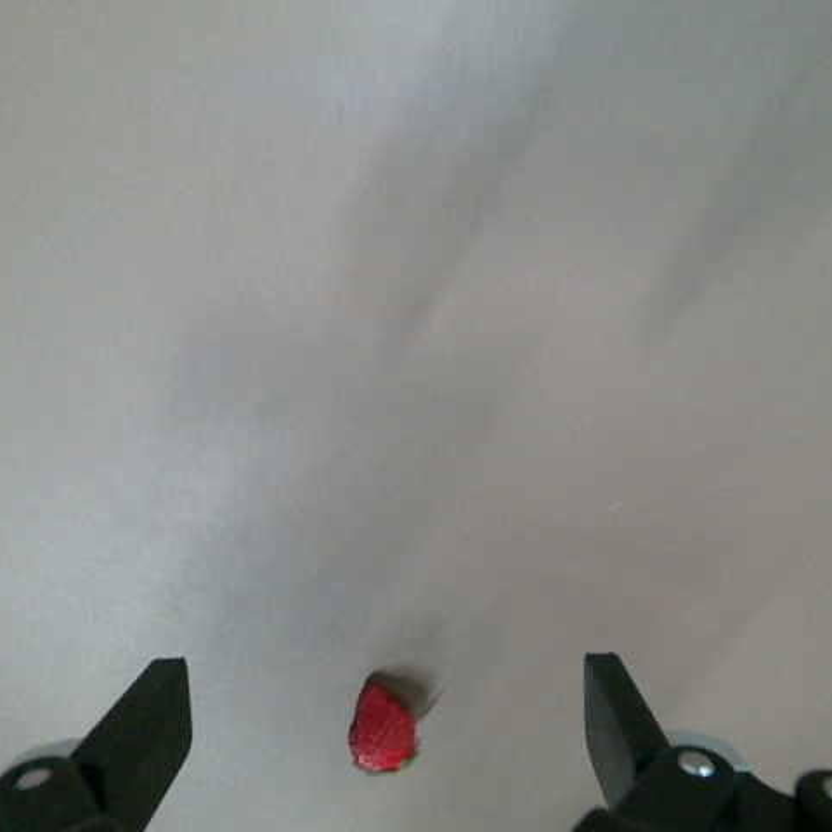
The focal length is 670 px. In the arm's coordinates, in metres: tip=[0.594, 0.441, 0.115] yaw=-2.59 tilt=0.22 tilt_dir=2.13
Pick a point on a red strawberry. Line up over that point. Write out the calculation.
Red strawberry: at (383, 728)
Where the gripper would land: (402, 471)
Error right in the image ≈ -0.010 m
Error up in the image ≈ -0.118 m
Image right, in the arm's axes = (cos(yaw), sin(yaw)) = (cos(-2.59), sin(-2.59)) = (-0.852, -0.524)
Image up, in the arm's axes = (-sin(yaw), cos(yaw)) = (0.524, -0.852)
Move = error right × image right + error up × image up = -0.010 × (-0.852, -0.524) + (-0.118) × (0.524, -0.852) = (-0.053, 0.106) m
Goal = tip + move = (0.594, 0.441) + (-0.053, 0.106) = (0.541, 0.547) m
Distance to move = √((-0.053)² + 0.106²) = 0.119 m
Already lined up (within 0.02 m)? 0.119 ≥ 0.02, so no
